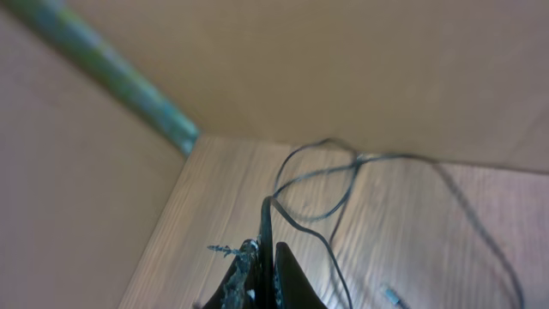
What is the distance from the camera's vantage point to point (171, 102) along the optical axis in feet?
1.909

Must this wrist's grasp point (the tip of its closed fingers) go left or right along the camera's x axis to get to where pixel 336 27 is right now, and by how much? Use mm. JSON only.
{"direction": "right", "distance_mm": 65}

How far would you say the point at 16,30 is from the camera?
0.362m

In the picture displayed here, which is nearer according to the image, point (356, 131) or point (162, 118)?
point (356, 131)

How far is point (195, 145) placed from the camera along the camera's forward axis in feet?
2.248

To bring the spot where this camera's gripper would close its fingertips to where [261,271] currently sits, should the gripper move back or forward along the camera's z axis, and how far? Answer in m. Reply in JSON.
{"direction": "back", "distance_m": 0.020}

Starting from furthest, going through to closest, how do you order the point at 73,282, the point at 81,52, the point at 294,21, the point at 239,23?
the point at 73,282, the point at 81,52, the point at 239,23, the point at 294,21

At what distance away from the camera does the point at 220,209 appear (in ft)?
1.880

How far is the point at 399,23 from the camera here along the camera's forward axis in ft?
0.828

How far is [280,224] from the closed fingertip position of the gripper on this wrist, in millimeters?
427

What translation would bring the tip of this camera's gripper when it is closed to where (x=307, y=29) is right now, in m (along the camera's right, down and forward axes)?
(0.037, -0.164, 0.197)

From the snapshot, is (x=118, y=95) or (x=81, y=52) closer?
(x=81, y=52)

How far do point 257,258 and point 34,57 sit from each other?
0.473 m

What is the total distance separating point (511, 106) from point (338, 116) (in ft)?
0.676

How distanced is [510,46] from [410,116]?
0.144 metres

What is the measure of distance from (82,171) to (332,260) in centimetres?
43.5

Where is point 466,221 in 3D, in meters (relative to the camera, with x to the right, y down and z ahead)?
(0.286, 0.100, 0.407)

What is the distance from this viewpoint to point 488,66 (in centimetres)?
26.5

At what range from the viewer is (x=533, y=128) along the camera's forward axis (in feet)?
1.065

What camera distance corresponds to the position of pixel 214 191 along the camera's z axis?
600 mm

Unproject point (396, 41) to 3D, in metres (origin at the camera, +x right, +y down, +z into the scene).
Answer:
(0.122, -0.109, 0.271)

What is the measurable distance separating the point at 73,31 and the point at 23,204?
264 mm

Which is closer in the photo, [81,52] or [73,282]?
[81,52]

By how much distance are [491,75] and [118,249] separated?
62.8 cm

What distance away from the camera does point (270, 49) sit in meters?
0.339

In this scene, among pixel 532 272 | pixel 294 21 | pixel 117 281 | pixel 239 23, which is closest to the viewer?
pixel 294 21

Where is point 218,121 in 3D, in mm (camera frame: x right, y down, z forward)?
(-115, -67, 595)
